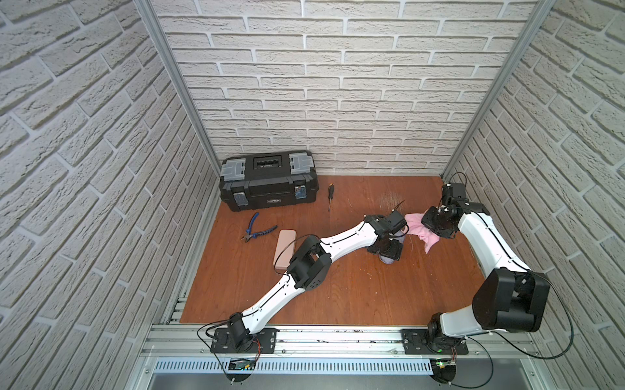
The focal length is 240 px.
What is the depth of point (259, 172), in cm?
100.1
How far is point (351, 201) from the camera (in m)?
1.119
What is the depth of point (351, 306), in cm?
82.7
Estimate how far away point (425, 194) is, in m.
1.153
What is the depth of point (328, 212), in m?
1.084
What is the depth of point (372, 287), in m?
0.872
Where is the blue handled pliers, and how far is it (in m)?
(249, 235), 0.984 m
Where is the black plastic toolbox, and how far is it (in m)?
(287, 178), 0.974 m
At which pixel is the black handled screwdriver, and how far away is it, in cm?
(330, 191), 114.2 cm
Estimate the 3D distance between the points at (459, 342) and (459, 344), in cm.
1.0
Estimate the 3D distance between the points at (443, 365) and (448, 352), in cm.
4.0
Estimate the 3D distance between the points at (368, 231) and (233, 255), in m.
0.571
